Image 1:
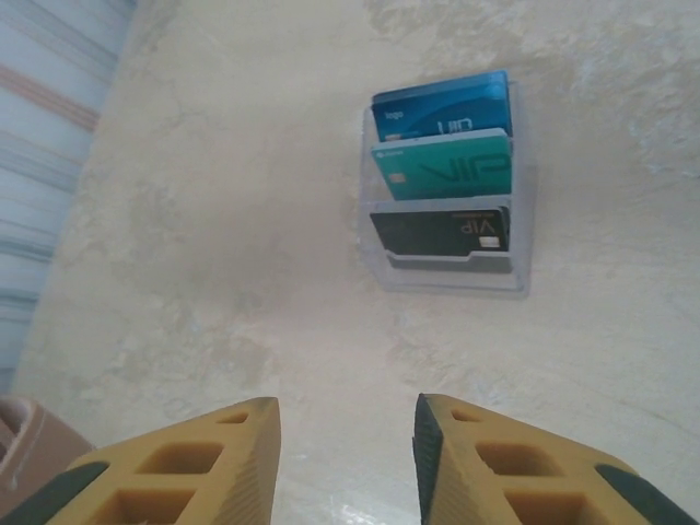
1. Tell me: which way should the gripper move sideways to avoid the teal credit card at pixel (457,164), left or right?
Left.
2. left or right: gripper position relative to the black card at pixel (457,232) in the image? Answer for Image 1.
Left.
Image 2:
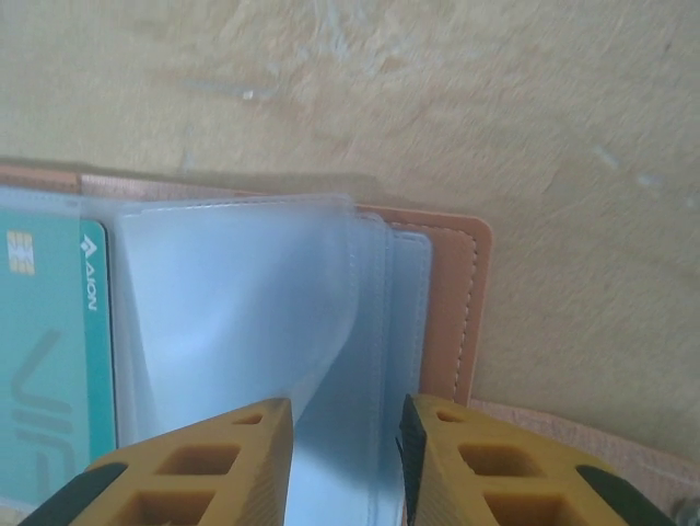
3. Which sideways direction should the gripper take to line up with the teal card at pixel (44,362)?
Left.
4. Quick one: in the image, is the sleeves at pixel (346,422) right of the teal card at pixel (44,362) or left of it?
Right.
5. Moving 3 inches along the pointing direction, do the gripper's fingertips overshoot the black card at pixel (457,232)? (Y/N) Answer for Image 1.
N.
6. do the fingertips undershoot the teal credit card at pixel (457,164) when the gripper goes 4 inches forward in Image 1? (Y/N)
Y.
